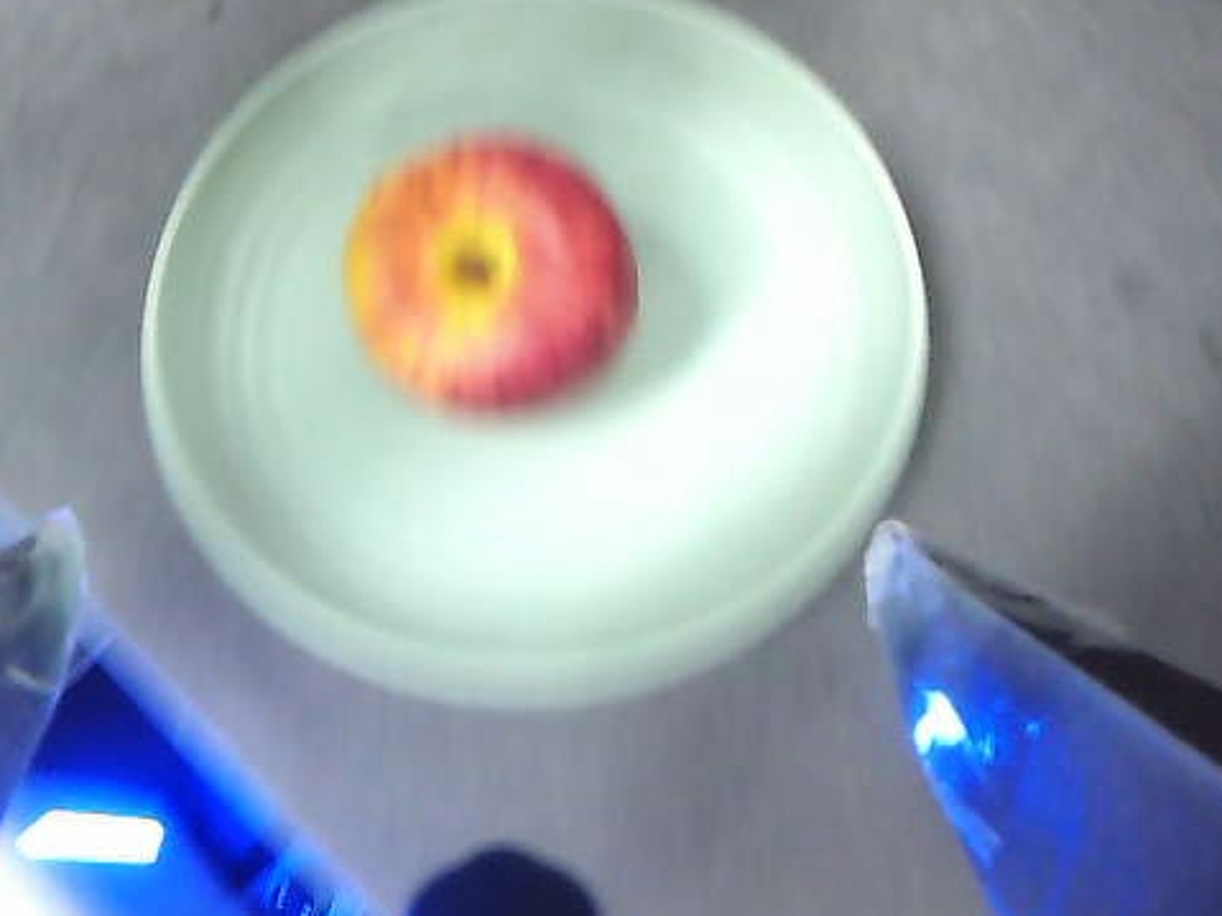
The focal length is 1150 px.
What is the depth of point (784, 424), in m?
0.300
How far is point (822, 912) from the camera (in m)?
0.084
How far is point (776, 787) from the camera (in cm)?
9.2
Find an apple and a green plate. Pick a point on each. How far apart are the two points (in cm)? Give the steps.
Apple: pixel (491, 261), depth ≈ 27.2 cm
Green plate: pixel (585, 547), depth ≈ 29.6 cm
Offset in the image plane ≈ 7.6 cm
Depth offset = 29.6 - 27.2 = 2.4 cm
Straight-line distance = √(offset in the image plane² + depth offset²) = √(7.6² + 2.4²) = 8.0 cm
